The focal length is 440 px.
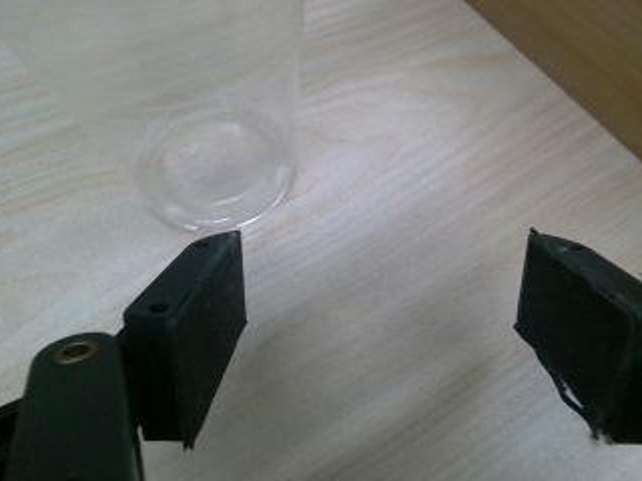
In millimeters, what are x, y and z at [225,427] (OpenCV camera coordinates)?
(-23, 45, 105)

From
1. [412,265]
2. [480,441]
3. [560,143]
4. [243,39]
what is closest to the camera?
[243,39]

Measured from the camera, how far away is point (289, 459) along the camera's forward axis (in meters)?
0.102

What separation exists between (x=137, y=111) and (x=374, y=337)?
7.6 centimetres

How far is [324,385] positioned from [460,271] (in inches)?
1.96

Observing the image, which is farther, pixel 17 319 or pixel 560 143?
pixel 560 143

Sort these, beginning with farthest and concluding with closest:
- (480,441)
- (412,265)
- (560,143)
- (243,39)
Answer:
(560,143)
(412,265)
(480,441)
(243,39)

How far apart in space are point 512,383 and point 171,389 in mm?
84

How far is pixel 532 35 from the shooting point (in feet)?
0.513

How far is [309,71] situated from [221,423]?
121 millimetres

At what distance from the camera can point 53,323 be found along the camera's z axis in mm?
117

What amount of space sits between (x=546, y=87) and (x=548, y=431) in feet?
0.394

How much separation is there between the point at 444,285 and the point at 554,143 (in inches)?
2.70

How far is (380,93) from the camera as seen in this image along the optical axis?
0.507ft

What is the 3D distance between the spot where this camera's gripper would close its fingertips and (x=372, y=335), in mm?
18

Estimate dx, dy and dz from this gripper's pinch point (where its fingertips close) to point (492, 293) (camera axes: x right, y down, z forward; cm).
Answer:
(3.2, 0.7, 0.7)

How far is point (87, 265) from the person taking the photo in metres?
0.125

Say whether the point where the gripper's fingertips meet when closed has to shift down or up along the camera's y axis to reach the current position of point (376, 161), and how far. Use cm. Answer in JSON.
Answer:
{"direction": "up", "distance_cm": 3.3}

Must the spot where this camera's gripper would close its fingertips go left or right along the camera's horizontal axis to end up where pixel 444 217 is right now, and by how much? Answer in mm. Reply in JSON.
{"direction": "right", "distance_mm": 21}

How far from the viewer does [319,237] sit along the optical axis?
12.8 centimetres

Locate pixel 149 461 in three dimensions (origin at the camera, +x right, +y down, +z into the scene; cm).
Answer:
(-3.9, 5.1, 10.2)

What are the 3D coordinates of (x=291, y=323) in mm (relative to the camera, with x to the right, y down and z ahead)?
(-8, 22, 117)

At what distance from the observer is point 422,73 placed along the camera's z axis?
0.159m

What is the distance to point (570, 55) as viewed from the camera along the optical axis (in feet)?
0.479

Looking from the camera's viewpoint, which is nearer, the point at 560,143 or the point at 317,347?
the point at 317,347

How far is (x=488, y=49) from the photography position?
16.5cm

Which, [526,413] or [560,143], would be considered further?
[560,143]
